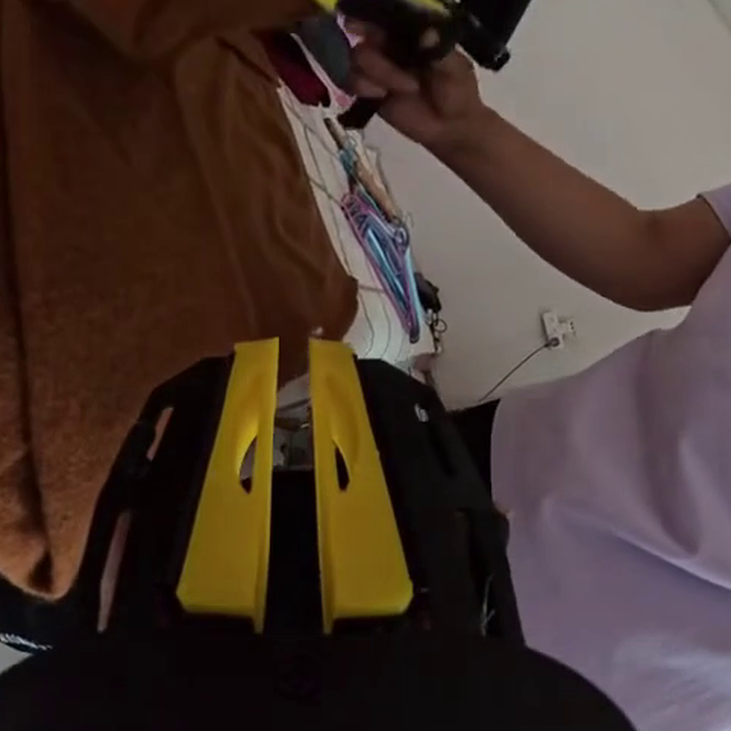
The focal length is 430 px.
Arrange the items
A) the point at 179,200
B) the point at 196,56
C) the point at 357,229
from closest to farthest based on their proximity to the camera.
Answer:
the point at 179,200 → the point at 196,56 → the point at 357,229

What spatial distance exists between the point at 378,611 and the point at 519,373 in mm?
2322

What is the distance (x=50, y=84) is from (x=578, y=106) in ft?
8.738

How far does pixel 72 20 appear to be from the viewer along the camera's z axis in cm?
21.1

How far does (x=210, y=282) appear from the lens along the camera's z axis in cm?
32.1

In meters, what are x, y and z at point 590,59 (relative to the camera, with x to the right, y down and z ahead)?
(1.427, -1.745, 1.986)

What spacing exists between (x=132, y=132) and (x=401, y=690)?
36.4 centimetres

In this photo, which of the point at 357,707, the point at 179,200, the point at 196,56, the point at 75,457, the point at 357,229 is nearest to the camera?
the point at 357,707

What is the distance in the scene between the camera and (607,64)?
1965mm

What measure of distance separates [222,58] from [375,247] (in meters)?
0.791

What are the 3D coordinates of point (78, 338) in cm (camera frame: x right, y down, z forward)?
(-14.8, -1.3, 18.7)

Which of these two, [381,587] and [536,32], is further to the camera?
[536,32]

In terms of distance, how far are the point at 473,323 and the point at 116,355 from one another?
223.5 centimetres

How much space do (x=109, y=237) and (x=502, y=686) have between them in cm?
27.7

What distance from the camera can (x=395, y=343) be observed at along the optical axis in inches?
49.70

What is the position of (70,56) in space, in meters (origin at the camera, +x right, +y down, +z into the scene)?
(-0.203, -0.229, 0.209)

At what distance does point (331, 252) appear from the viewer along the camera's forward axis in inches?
30.53

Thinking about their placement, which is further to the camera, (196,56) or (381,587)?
(196,56)

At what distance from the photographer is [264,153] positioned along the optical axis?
581mm

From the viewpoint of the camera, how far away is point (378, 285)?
1188mm

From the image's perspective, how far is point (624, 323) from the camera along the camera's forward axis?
2.075 metres

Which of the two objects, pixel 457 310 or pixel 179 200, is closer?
pixel 179 200

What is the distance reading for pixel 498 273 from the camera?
2.268 metres
